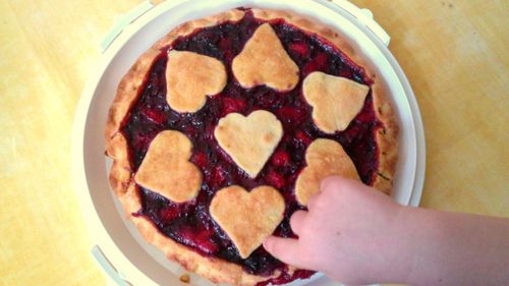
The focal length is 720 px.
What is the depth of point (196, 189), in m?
0.675
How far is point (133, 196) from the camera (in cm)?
67.9
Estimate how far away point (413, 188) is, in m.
0.698
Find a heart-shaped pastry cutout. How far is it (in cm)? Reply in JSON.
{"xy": [247, 215], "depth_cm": 66.0}
